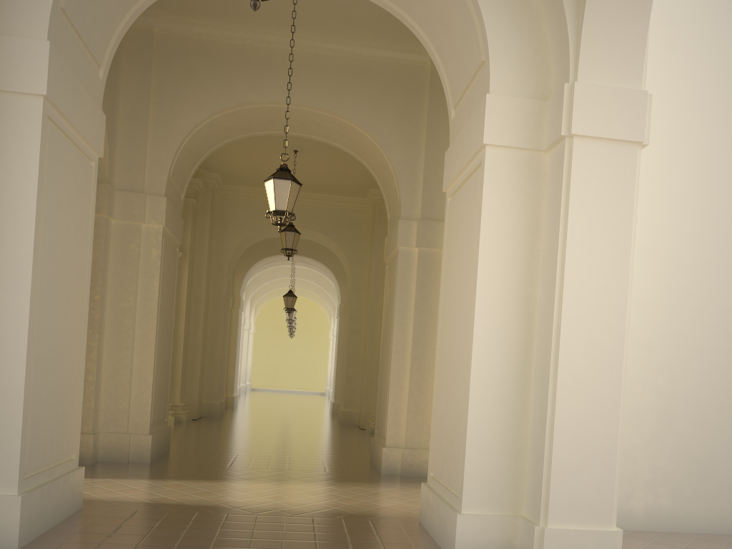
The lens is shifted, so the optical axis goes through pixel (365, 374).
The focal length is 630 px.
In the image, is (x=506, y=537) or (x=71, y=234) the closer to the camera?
(x=506, y=537)

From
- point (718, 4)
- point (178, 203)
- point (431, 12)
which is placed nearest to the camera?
point (431, 12)

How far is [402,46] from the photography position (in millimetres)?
9602

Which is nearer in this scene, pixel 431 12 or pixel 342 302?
pixel 431 12

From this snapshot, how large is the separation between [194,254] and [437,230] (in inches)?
353

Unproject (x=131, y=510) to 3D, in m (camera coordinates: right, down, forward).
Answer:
(-2.41, 1.39, 6.43)

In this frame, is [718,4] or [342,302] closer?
[718,4]

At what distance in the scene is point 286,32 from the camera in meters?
9.42

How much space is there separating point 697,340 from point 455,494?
3.57 metres

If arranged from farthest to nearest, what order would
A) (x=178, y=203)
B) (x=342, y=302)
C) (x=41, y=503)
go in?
(x=342, y=302), (x=178, y=203), (x=41, y=503)

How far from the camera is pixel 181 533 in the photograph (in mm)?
5676

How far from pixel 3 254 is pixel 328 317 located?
34582 mm

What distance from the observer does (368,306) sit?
17630 millimetres

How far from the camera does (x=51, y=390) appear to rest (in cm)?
551

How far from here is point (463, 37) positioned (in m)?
5.83

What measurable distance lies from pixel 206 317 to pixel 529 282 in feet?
44.3

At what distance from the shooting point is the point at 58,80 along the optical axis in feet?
16.8

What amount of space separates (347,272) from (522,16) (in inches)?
546

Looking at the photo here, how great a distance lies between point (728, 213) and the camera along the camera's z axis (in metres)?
7.11

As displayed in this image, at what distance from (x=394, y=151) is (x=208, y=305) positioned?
30.8 ft

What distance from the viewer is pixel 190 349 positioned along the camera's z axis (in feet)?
55.1

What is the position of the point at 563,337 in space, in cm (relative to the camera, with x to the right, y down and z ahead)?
(159, -30, 502)

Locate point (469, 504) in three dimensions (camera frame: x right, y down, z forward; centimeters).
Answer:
(88, 111, 536)
